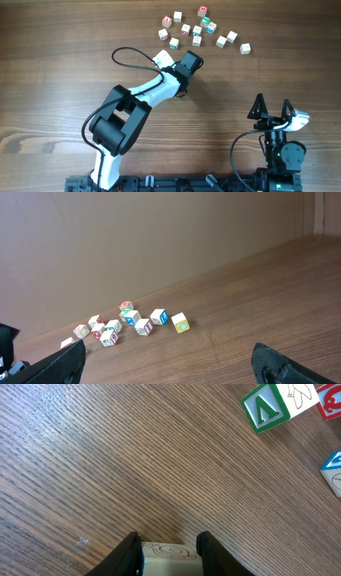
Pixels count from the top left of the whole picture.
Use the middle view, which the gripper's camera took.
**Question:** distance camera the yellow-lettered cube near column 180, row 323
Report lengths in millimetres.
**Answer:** 382 mm

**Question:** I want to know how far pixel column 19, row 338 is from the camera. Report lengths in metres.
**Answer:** 0.68 m

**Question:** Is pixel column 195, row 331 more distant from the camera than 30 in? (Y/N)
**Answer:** N

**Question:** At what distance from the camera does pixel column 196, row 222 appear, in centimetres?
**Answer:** 56 cm

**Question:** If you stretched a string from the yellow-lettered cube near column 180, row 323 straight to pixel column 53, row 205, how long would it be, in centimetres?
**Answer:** 51 cm

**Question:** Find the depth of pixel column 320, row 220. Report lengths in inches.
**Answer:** 23 in

